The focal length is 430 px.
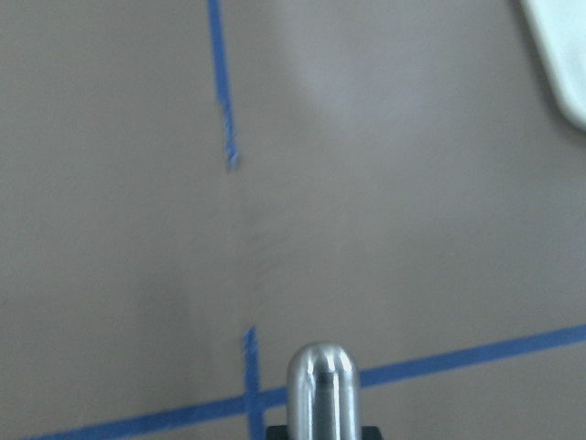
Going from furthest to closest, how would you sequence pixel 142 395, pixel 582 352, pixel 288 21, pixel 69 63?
1. pixel 288 21
2. pixel 69 63
3. pixel 582 352
4. pixel 142 395

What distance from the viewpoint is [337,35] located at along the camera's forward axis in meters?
0.334

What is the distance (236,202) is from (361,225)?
0.085 m

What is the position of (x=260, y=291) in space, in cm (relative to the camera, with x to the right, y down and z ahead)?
(-2.1, 4.3, 26.7)

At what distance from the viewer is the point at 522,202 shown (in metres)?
0.298

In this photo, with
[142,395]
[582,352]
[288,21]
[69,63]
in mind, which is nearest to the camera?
[142,395]

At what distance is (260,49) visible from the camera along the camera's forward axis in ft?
1.066

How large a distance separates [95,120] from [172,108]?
0.053 m

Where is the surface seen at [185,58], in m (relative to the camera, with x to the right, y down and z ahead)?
(-0.081, -0.123, 0.318)

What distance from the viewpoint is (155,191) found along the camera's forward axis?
11.16 inches

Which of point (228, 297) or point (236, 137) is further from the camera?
point (236, 137)

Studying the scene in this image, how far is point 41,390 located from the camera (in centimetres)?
24.1

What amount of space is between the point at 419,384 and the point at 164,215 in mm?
191

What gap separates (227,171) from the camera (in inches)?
11.47

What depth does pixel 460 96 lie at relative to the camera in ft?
1.064

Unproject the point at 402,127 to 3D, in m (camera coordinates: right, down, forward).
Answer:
(0.079, -0.069, 0.311)

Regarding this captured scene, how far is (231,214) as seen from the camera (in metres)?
0.282

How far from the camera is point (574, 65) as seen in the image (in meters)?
0.334

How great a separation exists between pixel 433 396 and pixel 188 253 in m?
0.173

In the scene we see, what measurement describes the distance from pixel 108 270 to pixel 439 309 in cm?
20.9

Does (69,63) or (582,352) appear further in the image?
(69,63)

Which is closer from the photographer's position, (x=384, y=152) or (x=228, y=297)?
(x=228, y=297)

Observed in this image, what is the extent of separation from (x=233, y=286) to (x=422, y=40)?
24.3 centimetres
